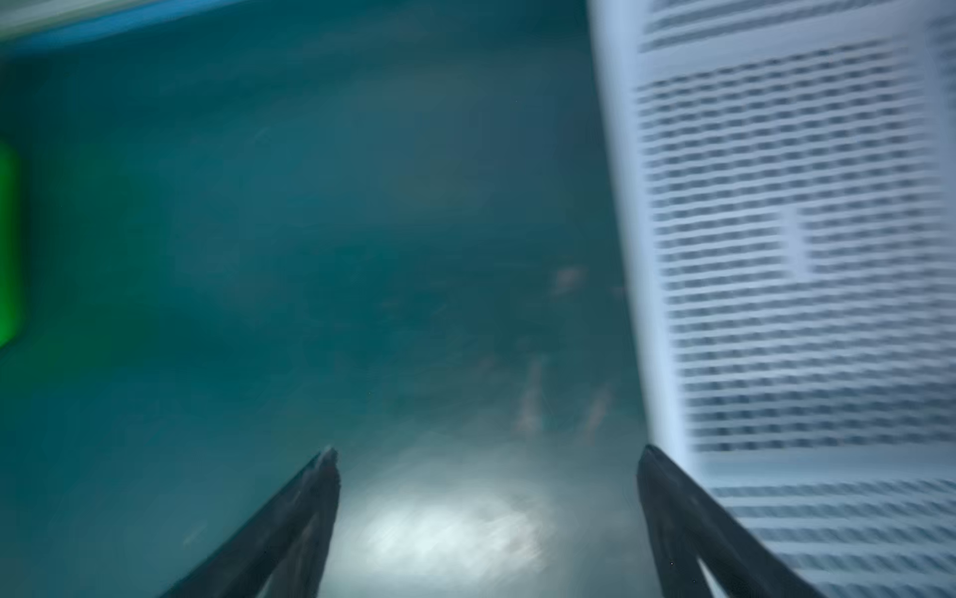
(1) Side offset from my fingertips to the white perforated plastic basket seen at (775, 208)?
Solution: 0.212 m right.
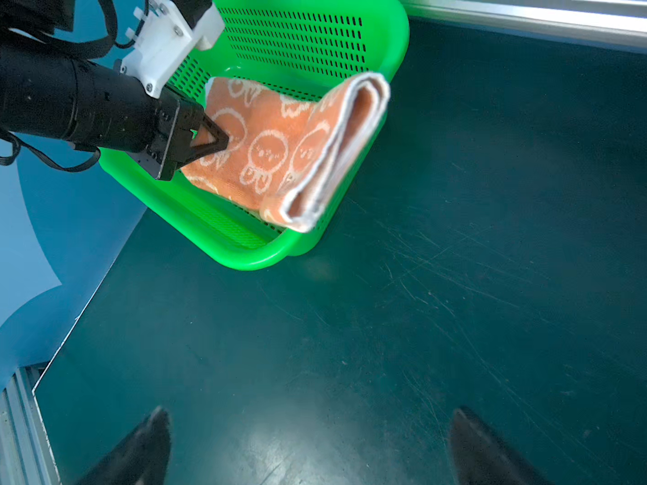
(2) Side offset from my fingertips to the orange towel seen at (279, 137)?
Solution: 0.020 m left.
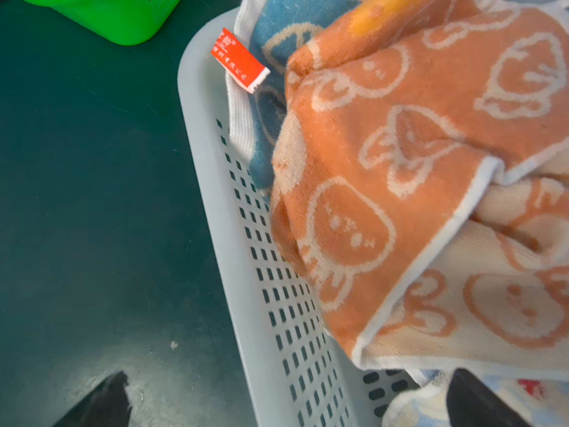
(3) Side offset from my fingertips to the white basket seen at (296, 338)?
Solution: 0.010 m right.
